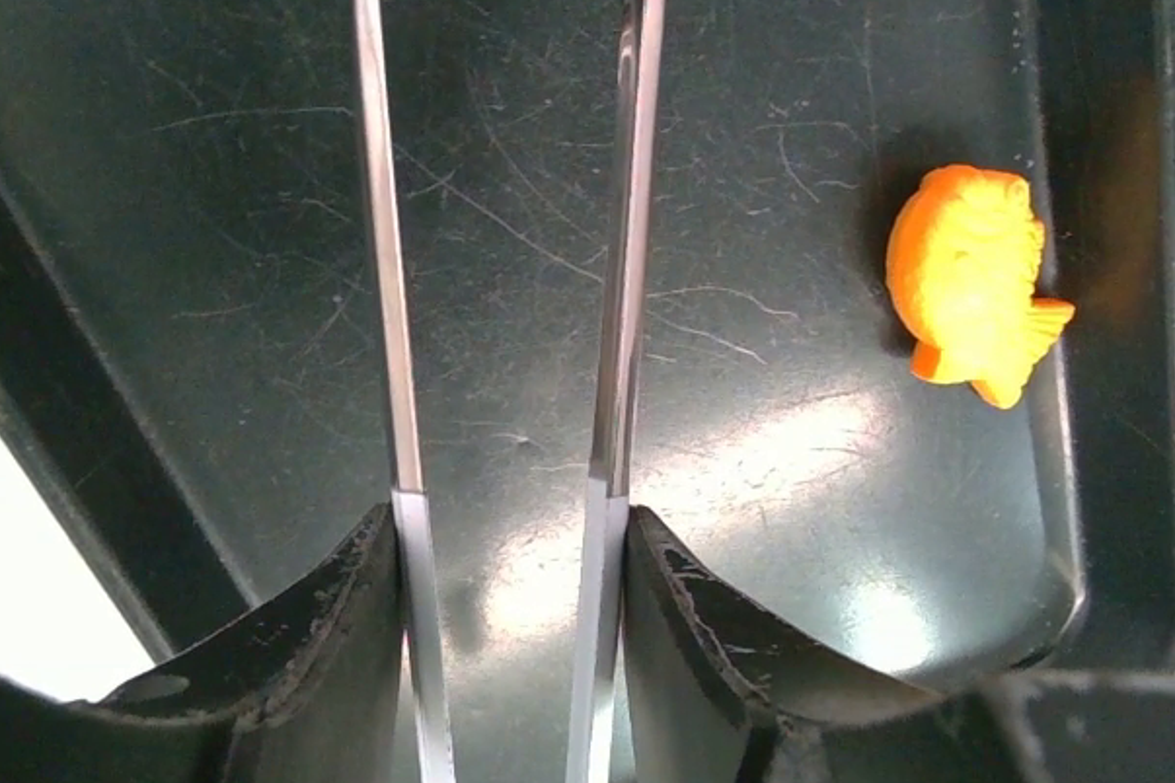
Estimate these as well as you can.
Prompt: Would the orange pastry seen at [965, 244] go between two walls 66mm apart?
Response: yes

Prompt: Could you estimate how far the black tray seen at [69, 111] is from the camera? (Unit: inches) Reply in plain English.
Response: Measured from the camera, the black tray seen at [69, 111] is 6.4in away.

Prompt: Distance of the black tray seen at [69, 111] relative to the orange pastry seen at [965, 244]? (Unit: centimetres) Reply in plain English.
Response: Going straight from the orange pastry seen at [965, 244] to the black tray seen at [69, 111] covers 18.4cm.

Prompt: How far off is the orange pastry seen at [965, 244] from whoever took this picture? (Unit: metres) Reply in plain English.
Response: In camera coordinates, the orange pastry seen at [965, 244] has a depth of 0.175m.

